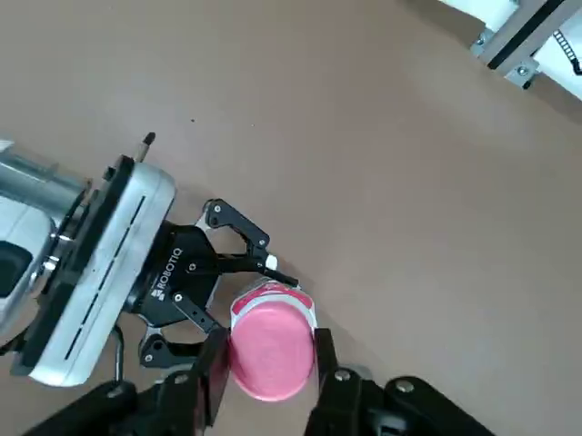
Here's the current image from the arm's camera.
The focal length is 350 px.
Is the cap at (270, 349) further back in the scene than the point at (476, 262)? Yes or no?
No
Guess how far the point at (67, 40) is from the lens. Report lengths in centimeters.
~41.2 cm
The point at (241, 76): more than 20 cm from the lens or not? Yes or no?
Yes
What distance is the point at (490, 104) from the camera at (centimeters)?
~39.1 cm
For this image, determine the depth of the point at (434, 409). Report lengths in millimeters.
~90 mm
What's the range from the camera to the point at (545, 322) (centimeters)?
~35.9 cm
